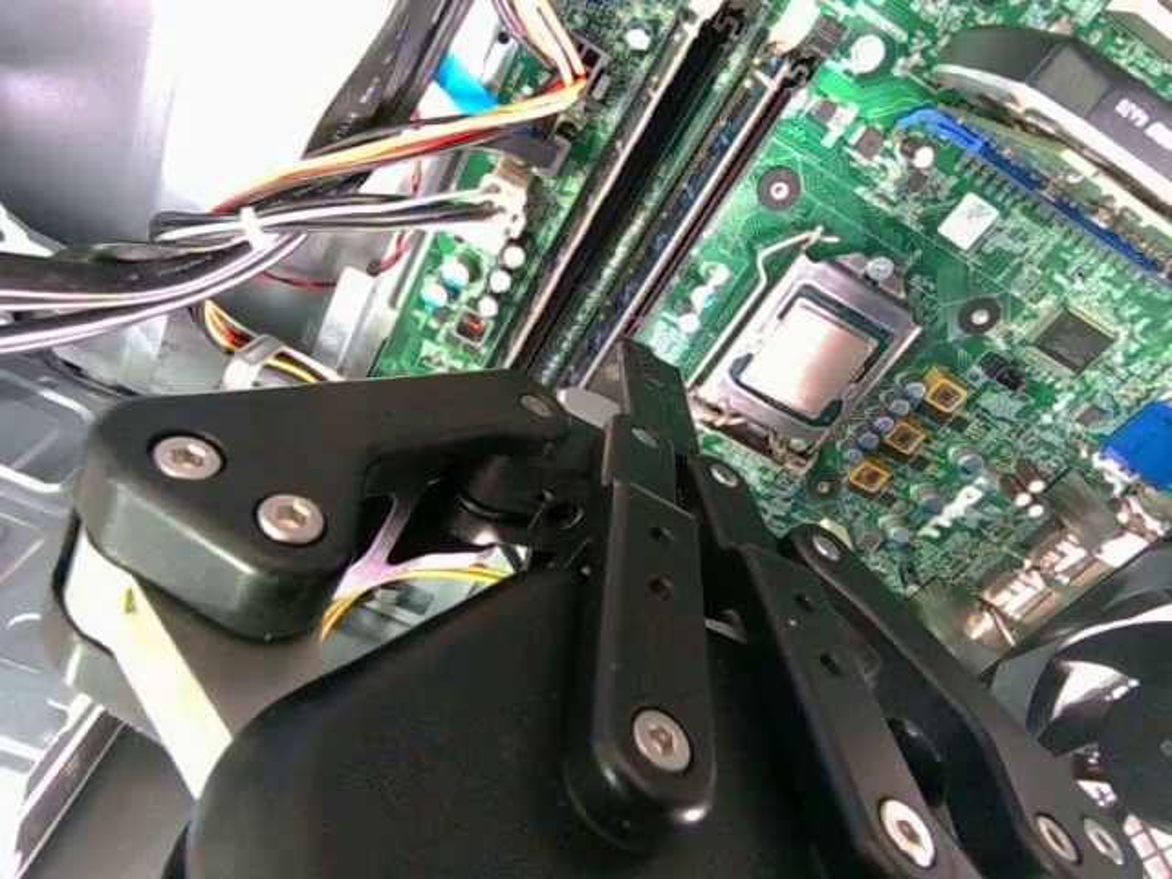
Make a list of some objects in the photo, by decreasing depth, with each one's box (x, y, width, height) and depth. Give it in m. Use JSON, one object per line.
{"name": "green motherboard", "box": [375, 0, 797, 667], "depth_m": 0.221}
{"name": "black computer fan", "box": [1027, 590, 145, 243], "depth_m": 0.185}
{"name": "power cable bundle", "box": [0, 0, 588, 353], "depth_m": 0.148}

